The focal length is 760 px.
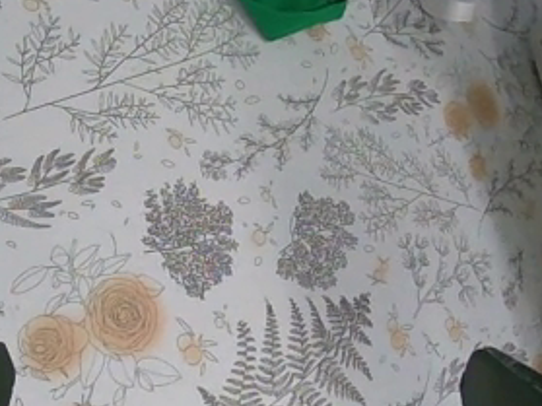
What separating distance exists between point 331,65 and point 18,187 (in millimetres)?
235

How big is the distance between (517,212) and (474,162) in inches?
2.33

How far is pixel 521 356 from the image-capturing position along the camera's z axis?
56.0 centimetres

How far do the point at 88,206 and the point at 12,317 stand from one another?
0.067m

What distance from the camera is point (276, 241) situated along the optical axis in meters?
0.438

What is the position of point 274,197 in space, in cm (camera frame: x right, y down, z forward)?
(0.2, -0.3, 44.5)

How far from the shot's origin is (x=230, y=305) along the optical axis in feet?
1.337

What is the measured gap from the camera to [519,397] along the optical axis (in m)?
0.118

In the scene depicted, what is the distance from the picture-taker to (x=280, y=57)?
476mm

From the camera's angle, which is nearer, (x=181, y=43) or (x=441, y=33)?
(x=181, y=43)

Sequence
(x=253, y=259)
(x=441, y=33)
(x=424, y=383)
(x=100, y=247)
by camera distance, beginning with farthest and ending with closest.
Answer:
(x=441, y=33), (x=424, y=383), (x=253, y=259), (x=100, y=247)

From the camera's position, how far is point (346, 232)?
47.6 cm

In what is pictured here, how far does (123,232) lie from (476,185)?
0.301 meters

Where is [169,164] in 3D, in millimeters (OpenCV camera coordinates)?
(-54, -20, 405)

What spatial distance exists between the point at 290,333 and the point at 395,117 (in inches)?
7.23

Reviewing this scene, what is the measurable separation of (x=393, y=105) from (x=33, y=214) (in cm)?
27.8

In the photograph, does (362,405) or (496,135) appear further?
(496,135)

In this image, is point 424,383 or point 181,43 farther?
point 424,383

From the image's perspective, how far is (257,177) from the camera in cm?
44.1

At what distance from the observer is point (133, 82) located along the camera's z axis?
40.3 cm

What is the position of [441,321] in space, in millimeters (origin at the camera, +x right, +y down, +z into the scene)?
(116, 81, 513)

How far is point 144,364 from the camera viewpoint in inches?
14.44

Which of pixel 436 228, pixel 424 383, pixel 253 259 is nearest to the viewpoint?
pixel 253 259
